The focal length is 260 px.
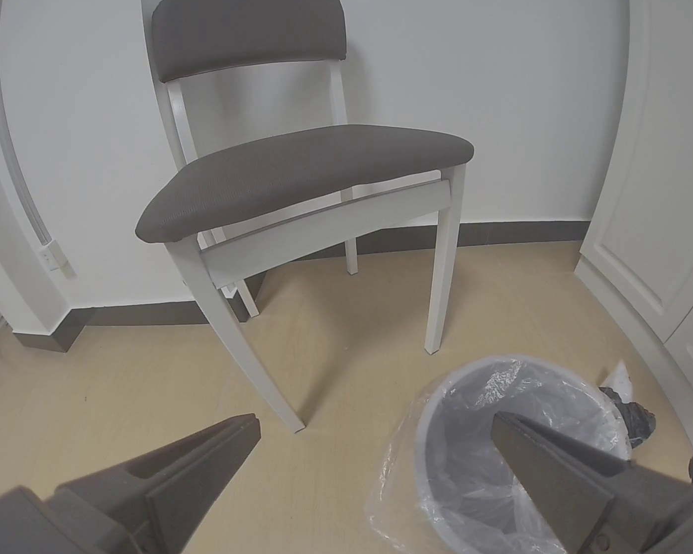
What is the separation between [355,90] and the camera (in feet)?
1.969

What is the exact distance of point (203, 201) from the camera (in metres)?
0.187

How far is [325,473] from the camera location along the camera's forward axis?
0.378m

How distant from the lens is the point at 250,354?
0.303 metres

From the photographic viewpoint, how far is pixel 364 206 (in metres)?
0.280

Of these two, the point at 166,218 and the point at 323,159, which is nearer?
the point at 166,218

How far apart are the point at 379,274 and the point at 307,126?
19.02 inches

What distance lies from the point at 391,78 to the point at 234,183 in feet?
2.002

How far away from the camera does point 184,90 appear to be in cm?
40.5

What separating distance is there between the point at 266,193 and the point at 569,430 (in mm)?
402

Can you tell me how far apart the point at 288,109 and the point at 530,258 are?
905mm

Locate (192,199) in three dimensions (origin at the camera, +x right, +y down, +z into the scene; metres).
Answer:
(-0.129, -0.065, 0.196)

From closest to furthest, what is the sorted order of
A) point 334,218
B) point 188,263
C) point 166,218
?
point 166,218, point 188,263, point 334,218

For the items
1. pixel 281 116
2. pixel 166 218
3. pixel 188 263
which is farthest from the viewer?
pixel 281 116

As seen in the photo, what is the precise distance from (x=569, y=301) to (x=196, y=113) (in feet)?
3.585

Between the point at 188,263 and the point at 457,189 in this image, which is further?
the point at 457,189

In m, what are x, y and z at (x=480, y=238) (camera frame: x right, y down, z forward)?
(0.479, -0.142, 0.851)

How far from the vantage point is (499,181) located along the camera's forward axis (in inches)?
28.64

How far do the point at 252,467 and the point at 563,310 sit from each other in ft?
2.804

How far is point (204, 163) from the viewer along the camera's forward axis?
353 millimetres

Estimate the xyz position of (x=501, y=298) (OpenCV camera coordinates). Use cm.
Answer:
(43.8, 5.8, 65.0)

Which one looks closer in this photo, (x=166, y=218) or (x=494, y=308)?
(x=166, y=218)

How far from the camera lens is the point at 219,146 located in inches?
25.99
